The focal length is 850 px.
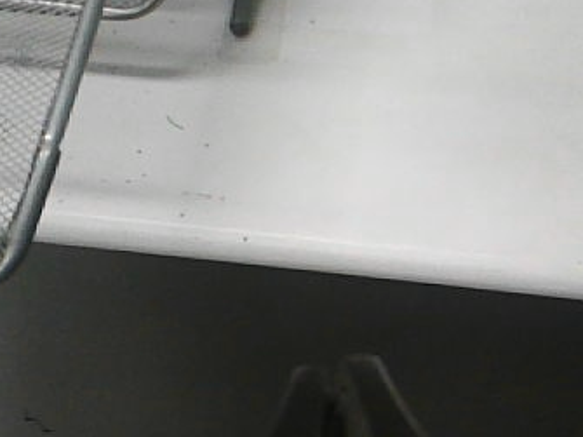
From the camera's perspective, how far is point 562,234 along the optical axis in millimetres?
374

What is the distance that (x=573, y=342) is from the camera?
1.049 metres

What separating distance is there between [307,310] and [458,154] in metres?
0.625

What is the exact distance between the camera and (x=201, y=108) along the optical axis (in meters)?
0.419

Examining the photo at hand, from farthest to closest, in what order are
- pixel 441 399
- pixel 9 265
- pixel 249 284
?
1. pixel 441 399
2. pixel 249 284
3. pixel 9 265

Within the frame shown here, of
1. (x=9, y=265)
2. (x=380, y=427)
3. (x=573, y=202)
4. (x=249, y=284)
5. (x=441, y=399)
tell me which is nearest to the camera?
(x=380, y=427)

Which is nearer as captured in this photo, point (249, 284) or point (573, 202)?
point (573, 202)

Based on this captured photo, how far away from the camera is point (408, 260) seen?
1.238 ft

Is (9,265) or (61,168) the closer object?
(9,265)

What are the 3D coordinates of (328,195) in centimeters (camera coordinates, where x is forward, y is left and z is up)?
(39.3, -1.7, 1.0)

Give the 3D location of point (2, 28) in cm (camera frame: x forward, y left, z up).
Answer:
(45.0, 14.9, 9.8)

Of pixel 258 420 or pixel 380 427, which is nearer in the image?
pixel 380 427

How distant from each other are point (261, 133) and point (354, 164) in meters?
0.048

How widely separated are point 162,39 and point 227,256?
123 millimetres

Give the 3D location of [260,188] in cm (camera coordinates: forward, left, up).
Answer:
(39.8, 1.5, 1.4)

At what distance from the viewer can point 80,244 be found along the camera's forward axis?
0.405m

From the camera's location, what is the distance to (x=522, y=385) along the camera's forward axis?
1067 mm

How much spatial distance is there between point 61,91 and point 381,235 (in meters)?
0.161

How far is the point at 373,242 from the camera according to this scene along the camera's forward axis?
0.382 metres

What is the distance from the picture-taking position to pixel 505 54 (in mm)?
415

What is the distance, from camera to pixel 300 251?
38.6 cm

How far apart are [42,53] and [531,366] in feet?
2.657

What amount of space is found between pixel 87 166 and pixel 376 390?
0.332 m
